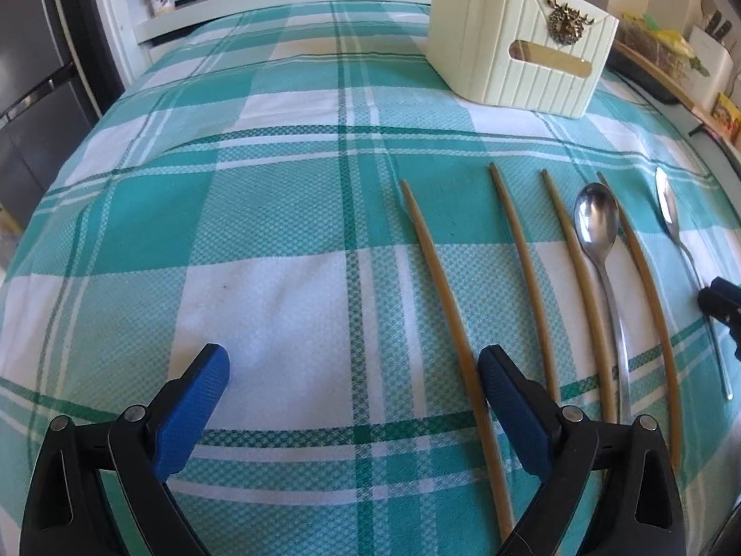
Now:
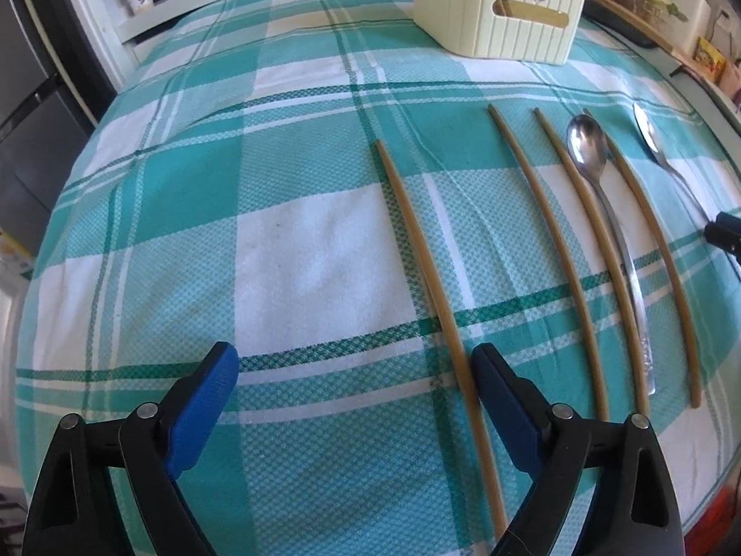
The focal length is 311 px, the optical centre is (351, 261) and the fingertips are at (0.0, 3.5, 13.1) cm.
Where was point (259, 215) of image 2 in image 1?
[209, 270]
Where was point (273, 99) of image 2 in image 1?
[253, 133]
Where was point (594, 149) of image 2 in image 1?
[604, 226]
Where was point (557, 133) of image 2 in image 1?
[565, 202]
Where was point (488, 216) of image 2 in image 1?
[464, 305]
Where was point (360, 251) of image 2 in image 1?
[306, 333]
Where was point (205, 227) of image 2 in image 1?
[156, 273]
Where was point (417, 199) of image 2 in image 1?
[383, 277]
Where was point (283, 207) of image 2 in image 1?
[234, 266]
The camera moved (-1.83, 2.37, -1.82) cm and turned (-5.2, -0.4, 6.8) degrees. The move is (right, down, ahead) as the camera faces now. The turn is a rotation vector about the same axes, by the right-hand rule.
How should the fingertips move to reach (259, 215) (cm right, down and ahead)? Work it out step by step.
In image 1: (209, 270)
Lens distortion: too large to triangulate
Estimated depth ≈ 15.3 cm
Right of the camera ≈ -4.7 cm
Down from the camera ≈ -2.4 cm
From the fingertips = (right, down, depth) − fingertips = (-4.7, -2.4, 15.3) − (0.0, 3.5, 13.1) = (-4.7, -5.9, 2.2) cm
Between the fingers? no
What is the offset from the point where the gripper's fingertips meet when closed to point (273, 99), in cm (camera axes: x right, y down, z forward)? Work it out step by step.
In image 1: (253, 133)
Lens distortion: large, but it mostly cancels out here
With the camera's turn undone = (253, 133) rotated by (5.2, 0.4, -6.8) degrees = (235, 112)
Disparity in x = 235 − 273 = -38 px
Pixels from centre = 235 − 351 = -116 px
Depth = (focal length × move right − pixels from centre × move ahead) / disparity = (311 × (-1.83) − (-116) × (-1.82)) / (-38) = (-569.13 − 211.12) / (-38) = -780.25 / (-38) = 20.5 cm
Right of the camera ≈ -5.8 cm
Down from the camera ≈ -12.2 cm
From the fingertips = (right, down, depth) − fingertips = (-5.8, -12.2, 20.5) − (0.0, 3.5, 13.1) = (-5.8, -15.7, 7.4) cm
Between the fingers? no
